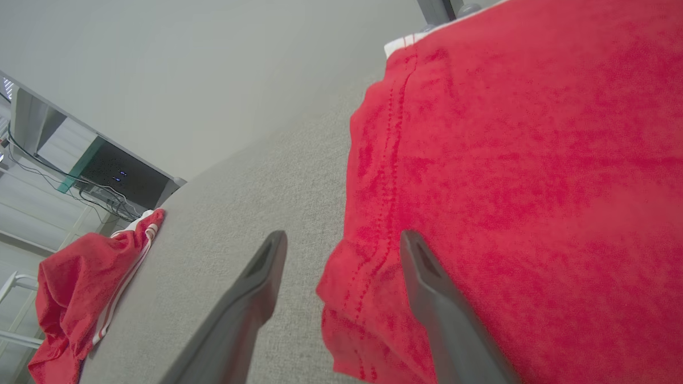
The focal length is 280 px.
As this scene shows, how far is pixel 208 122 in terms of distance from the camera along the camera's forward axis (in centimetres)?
78.0

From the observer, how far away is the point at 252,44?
59.3 cm

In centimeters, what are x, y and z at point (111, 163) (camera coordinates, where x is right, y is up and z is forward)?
(-132.2, 16.5, 159.8)

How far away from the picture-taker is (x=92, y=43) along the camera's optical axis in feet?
2.053

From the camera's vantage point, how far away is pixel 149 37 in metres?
0.605

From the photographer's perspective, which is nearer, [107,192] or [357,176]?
[357,176]

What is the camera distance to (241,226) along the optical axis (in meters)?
0.236

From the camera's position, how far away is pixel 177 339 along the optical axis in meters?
0.200

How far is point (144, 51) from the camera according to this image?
0.631m

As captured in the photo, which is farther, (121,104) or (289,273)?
(121,104)

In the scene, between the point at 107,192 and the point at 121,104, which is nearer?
the point at 121,104

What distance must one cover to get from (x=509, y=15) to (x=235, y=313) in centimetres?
13.0

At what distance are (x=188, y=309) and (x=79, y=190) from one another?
5.789 feet

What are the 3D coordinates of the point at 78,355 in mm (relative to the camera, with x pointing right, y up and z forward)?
(-302, -188, 295)

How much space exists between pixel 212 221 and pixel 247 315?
0.785 ft

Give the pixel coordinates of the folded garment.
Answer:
(544, 155)

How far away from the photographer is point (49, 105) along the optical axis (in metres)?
0.789

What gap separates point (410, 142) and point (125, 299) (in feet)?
1.288
